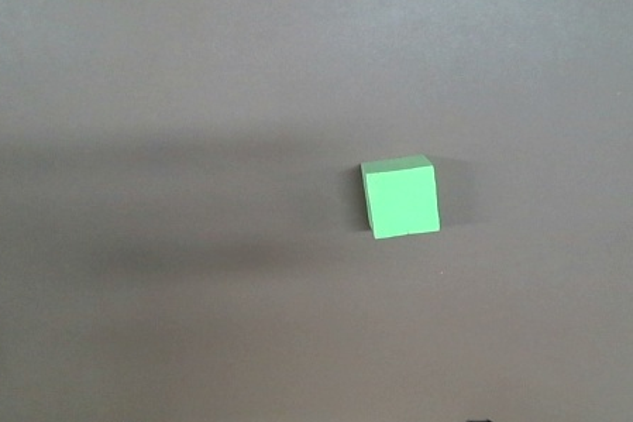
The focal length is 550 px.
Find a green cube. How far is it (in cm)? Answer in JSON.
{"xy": [401, 185], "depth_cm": 47.5}
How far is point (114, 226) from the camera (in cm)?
54.6
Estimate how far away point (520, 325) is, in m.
0.578
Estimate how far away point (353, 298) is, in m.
0.569
